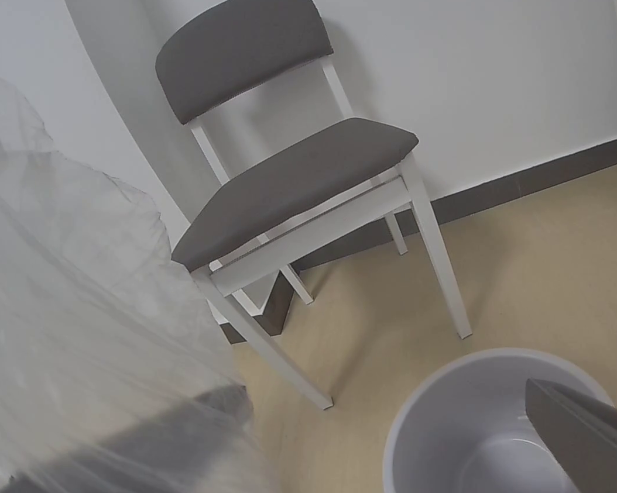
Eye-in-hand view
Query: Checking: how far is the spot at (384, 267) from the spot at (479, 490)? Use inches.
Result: 25
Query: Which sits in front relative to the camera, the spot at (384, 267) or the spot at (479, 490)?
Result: spot at (479, 490)
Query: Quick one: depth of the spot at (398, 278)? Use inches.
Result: 32
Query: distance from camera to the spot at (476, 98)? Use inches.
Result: 26
